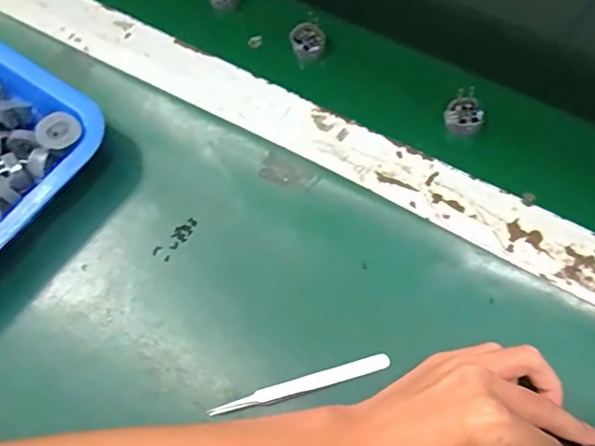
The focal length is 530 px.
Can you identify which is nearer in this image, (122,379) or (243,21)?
(122,379)

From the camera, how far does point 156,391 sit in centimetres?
34.7

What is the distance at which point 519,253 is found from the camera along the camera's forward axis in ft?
1.14

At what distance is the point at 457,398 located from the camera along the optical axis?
0.26 meters

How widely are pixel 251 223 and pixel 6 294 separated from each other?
7.18 inches

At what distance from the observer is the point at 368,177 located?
392 millimetres

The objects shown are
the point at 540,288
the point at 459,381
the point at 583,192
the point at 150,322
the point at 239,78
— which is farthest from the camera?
the point at 583,192

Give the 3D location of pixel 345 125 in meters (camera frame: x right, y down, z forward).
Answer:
(0.039, -0.073, 0.414)

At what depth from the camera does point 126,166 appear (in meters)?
0.42

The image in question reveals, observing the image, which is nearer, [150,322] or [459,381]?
[459,381]

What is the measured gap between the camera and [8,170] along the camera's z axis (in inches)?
16.14

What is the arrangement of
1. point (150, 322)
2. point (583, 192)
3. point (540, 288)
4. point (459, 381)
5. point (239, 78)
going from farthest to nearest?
point (583, 192)
point (239, 78)
point (150, 322)
point (540, 288)
point (459, 381)

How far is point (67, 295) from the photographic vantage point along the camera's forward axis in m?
0.39

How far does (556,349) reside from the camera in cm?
32.1

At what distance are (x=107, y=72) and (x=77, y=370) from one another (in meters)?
0.24

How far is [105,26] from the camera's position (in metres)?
0.50

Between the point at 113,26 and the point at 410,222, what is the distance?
0.31 m

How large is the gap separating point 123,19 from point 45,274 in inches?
9.14

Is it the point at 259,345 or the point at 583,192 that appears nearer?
the point at 259,345

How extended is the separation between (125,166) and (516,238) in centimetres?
29.0

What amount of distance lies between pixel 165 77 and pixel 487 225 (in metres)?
0.28

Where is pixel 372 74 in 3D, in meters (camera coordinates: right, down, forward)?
(0.078, -0.148, 0.545)

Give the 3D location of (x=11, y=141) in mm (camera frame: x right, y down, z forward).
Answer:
(-200, -56, 411)
